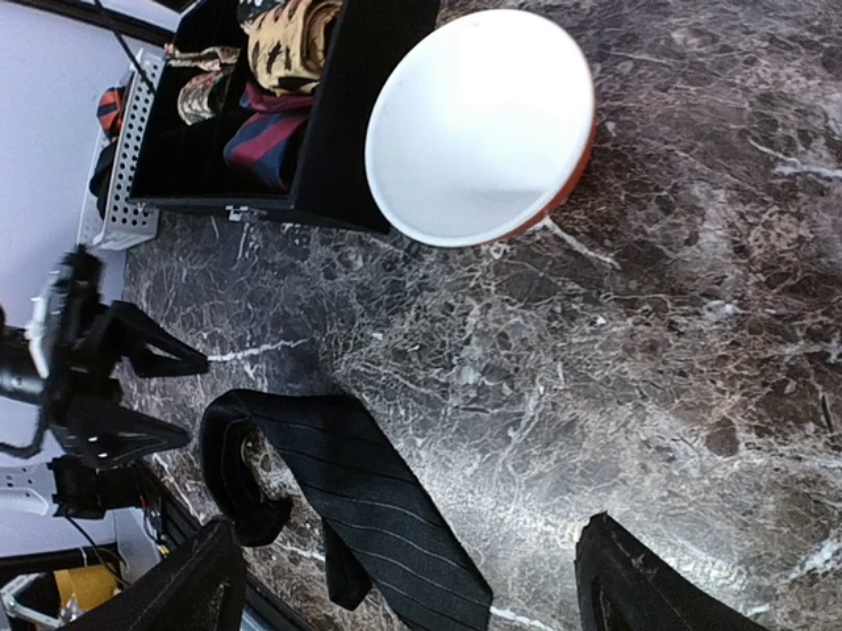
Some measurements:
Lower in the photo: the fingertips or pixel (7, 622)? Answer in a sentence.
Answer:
Pixel (7, 622) is lower in the photo.
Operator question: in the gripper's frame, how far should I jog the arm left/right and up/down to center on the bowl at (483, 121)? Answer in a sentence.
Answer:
In the gripper's own frame, pointing the fingers straight at the bowl at (483, 121) calls for a shift of 1.5in to the right and 3.3in up.
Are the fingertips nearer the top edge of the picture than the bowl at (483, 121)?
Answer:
No.
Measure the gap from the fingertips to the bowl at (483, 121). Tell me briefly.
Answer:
Straight-line range from the fingertips to the bowl at (483, 121): 8.1in.
